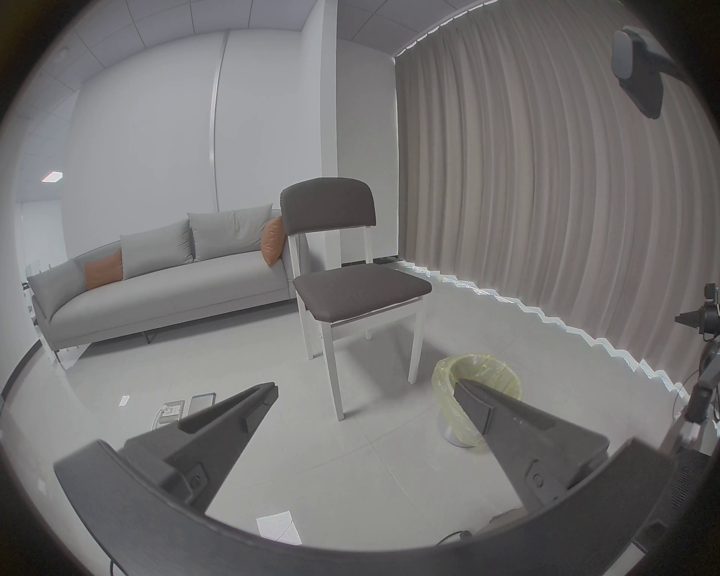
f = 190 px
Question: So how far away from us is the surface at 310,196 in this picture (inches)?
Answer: 26.3 in

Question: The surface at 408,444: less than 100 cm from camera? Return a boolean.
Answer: True

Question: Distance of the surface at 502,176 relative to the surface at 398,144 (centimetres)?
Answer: 140.6 cm

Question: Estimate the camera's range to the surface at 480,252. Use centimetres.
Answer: 154.1 cm

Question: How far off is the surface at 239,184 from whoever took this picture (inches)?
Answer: 57.3 in

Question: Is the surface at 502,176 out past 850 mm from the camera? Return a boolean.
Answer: True

